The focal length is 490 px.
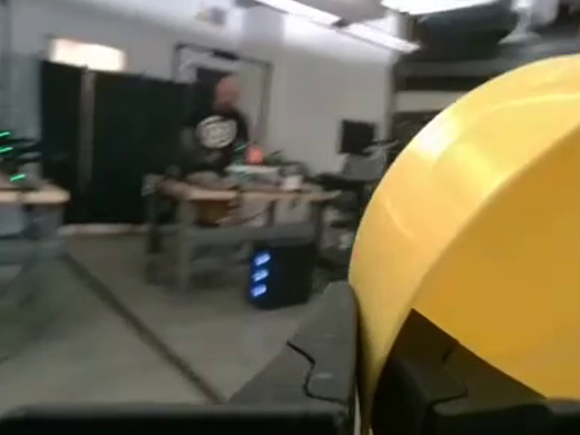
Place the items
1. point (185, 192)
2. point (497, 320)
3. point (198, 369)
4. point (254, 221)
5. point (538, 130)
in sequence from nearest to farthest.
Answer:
point (538, 130), point (497, 320), point (198, 369), point (185, 192), point (254, 221)

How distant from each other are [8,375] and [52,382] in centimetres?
23.7

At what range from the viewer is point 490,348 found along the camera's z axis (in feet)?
0.445

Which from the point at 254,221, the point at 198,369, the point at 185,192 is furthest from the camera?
the point at 254,221

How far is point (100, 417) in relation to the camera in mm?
36

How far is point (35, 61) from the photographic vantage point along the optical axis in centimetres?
420.6

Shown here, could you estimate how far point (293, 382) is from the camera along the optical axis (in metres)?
0.063

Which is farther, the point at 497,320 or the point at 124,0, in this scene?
the point at 124,0

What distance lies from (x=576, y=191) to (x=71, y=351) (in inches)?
119.40

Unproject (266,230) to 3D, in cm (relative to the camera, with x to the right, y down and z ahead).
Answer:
(-18.4, 10.3, 392.8)

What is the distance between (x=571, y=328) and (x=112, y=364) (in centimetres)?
282.4

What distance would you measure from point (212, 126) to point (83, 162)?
4.115ft

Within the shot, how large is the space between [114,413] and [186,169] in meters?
4.080

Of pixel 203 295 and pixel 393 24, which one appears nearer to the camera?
pixel 203 295

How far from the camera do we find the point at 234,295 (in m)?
3.911

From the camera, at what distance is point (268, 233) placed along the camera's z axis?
151.79 inches

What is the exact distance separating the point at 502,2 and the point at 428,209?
5218 mm

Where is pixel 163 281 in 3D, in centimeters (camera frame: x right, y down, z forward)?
(-100.0, 51.1, 393.8)

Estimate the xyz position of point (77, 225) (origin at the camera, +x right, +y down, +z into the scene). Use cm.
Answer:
(-192.9, 7.6, 454.0)

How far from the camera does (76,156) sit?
4449 millimetres

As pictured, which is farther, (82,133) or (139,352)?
(82,133)

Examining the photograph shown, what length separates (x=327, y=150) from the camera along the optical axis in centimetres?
511.5

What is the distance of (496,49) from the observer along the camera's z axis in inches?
192.93
